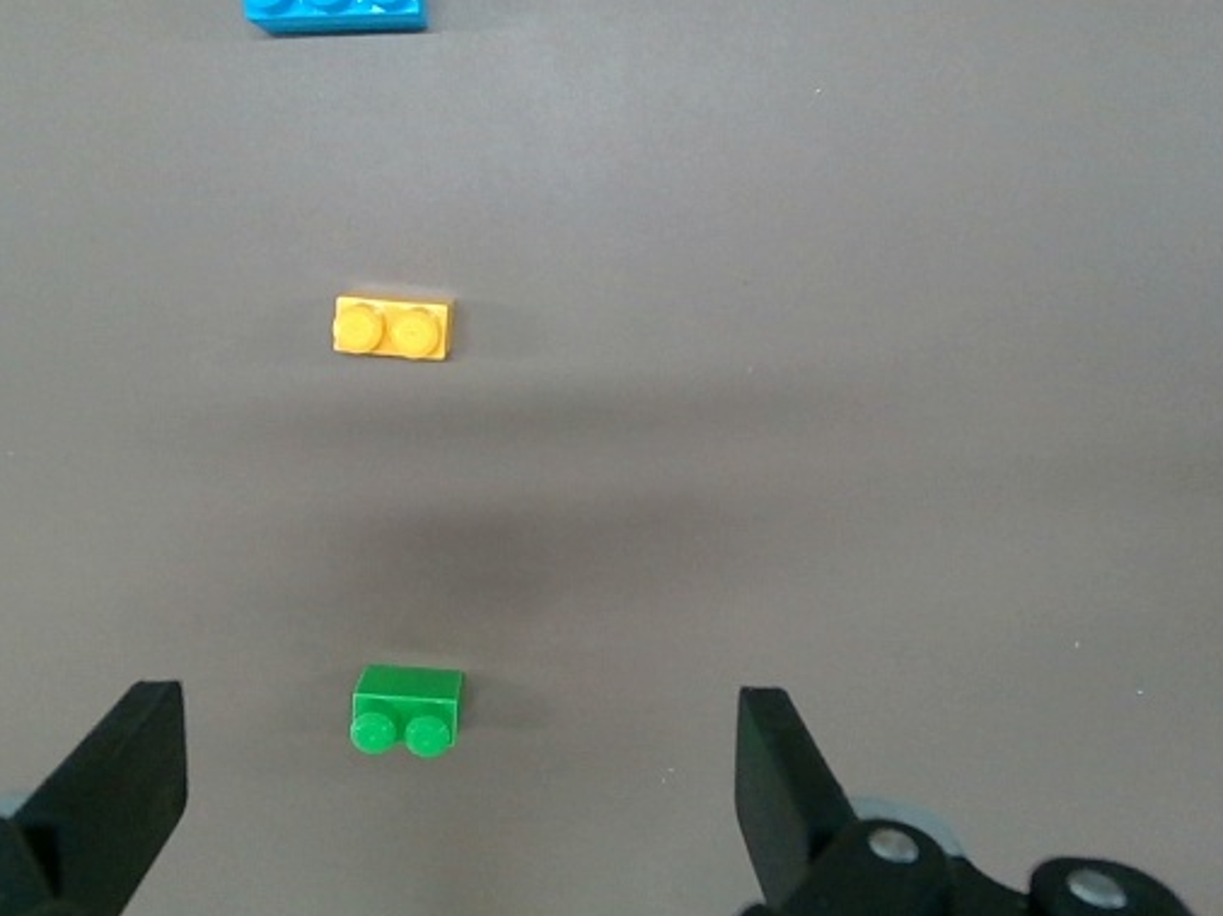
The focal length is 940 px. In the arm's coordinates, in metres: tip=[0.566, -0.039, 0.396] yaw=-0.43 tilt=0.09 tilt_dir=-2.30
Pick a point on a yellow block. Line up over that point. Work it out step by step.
Yellow block: at (402, 329)
Spot straight below the gripper: (526, 339)
Offset right in the picture ≈ -0.067 m
Offset up in the picture ≈ 0.013 m
Picture right, in the arm's axes = (cos(yaw), sin(yaw)) = (cos(-0.43), sin(-0.43)) = (0.909, -0.417)
Picture up, in the arm's axes = (-sin(yaw), cos(yaw)) = (0.417, 0.909)
Move = offset right * picture right + offset up * picture up = -0.067 * (0.909, -0.417) + 0.013 * (0.417, 0.909) = (-0.055, 0.040) m
New position = tip + move = (0.566, -0.039) + (-0.055, 0.040) = (0.511, 0.001) m
Distance to move = sqrt((-0.055)^2 + 0.040^2) = 0.068 m
Lined up already (within 0.02 m)? 0.068 >= 0.02, so no
